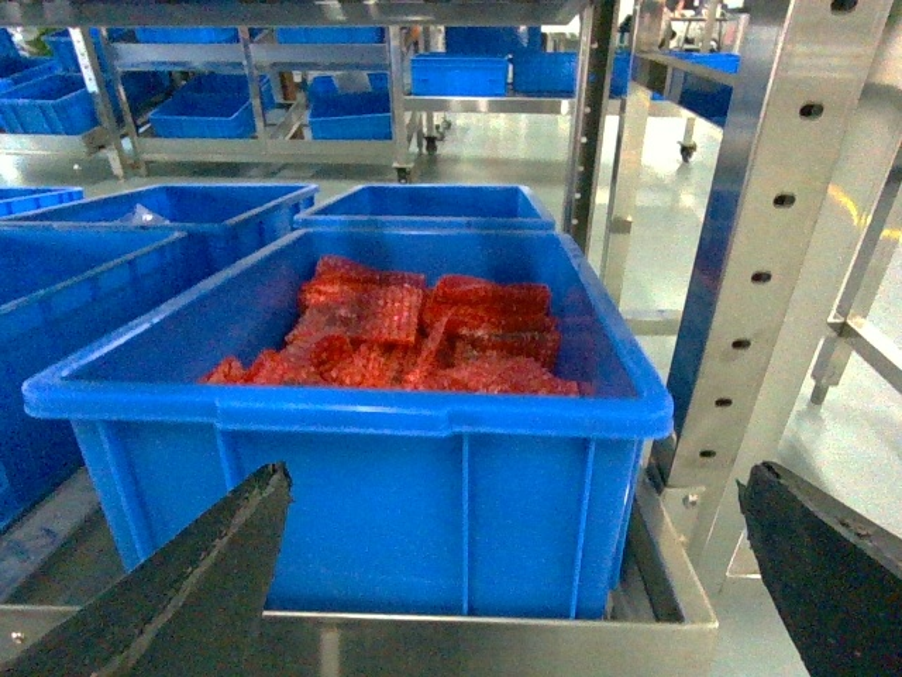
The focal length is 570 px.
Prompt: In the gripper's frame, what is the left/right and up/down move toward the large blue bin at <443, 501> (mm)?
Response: left 21 mm; down 161 mm

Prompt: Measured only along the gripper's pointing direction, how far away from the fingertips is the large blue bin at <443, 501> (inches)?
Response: 6.1 in

